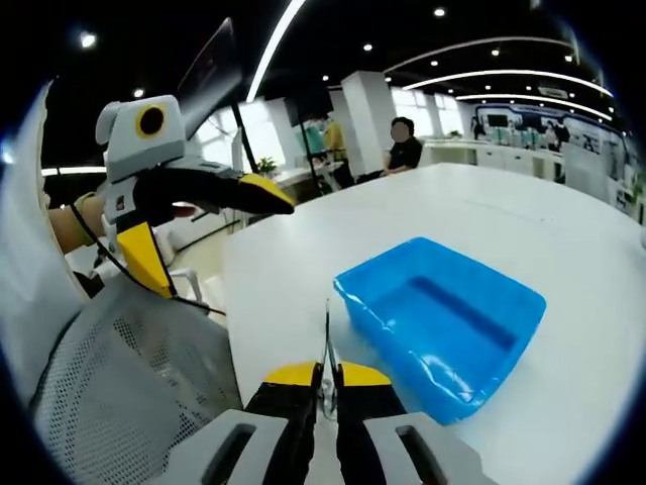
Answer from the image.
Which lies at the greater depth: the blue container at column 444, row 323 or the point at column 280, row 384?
the blue container at column 444, row 323
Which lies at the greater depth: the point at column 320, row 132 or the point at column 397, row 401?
the point at column 320, row 132
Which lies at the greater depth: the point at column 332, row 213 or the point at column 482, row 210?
the point at column 332, row 213
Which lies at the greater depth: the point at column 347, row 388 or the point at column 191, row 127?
the point at column 191, row 127
